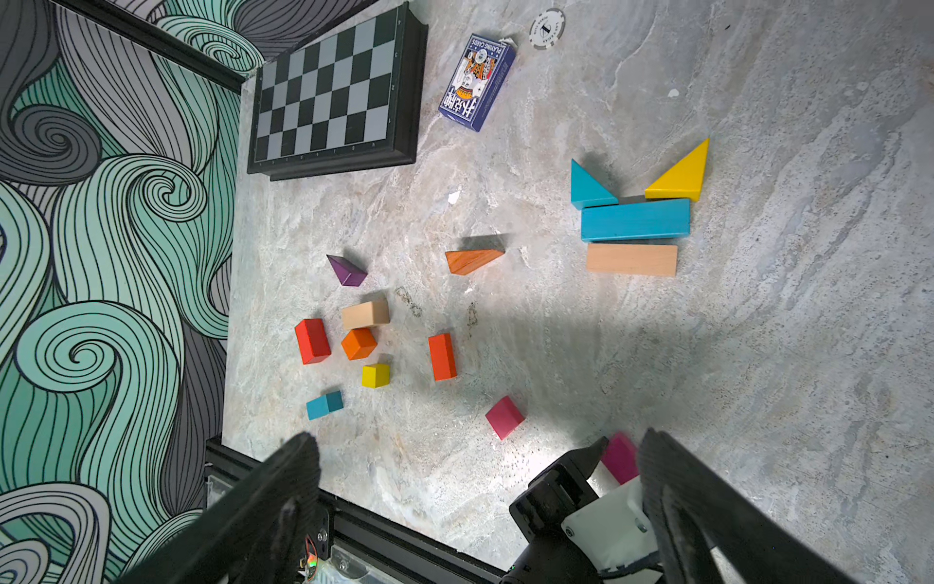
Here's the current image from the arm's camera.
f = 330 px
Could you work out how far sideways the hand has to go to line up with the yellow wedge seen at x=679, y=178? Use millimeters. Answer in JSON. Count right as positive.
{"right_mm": 172}
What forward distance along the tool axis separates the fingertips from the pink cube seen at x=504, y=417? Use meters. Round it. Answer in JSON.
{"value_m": 0.19}
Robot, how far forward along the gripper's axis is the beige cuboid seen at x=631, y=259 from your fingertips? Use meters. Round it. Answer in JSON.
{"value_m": 0.22}
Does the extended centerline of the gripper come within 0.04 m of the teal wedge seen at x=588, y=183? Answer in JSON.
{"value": false}
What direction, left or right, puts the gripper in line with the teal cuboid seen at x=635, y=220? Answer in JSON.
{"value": "right"}
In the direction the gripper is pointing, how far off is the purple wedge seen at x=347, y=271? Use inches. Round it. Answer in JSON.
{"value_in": 14}
